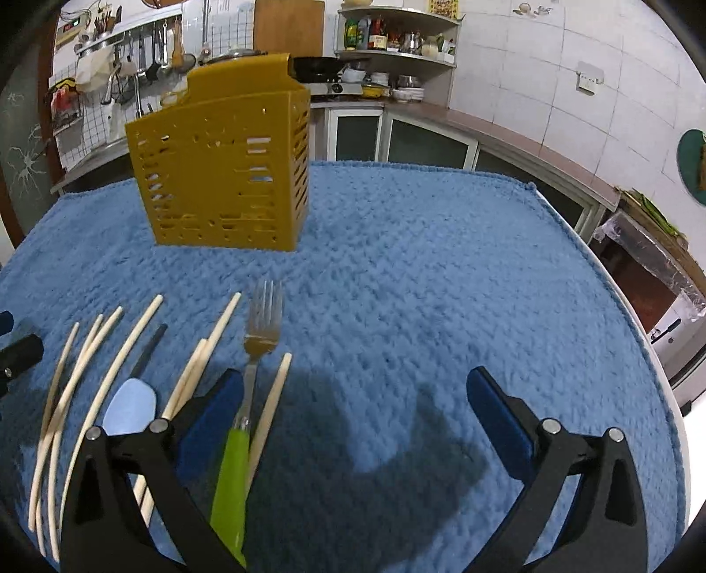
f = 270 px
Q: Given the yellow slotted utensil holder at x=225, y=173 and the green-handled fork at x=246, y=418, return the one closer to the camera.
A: The green-handled fork
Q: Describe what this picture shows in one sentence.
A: A black gripper reaches over a table with a blue textured covering, where chopsticks and other utensils lie in front of a yellow slotted container, with a kitchen in the background.
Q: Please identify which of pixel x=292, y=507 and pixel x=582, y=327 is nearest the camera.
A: Pixel x=292, y=507
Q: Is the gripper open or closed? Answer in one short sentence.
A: The gripper is open.
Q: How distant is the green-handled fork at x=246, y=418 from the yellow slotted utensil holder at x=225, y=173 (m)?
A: 0.167 metres
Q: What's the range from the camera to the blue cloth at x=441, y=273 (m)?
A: 0.218 metres
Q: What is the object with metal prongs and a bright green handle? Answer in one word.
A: Fork
